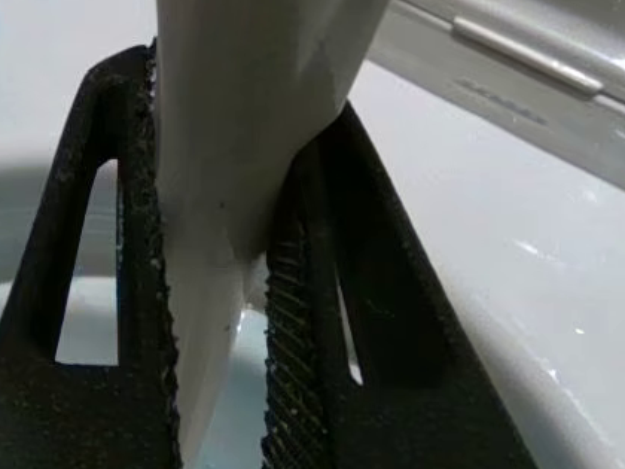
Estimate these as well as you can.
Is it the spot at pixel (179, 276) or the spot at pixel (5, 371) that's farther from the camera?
The spot at pixel (179, 276).
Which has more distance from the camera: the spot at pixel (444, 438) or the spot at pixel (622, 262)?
The spot at pixel (622, 262).
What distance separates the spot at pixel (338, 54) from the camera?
92 mm.
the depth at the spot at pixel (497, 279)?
250 mm.
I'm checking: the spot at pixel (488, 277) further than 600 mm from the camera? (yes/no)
No.
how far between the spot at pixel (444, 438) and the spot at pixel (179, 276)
49 mm.
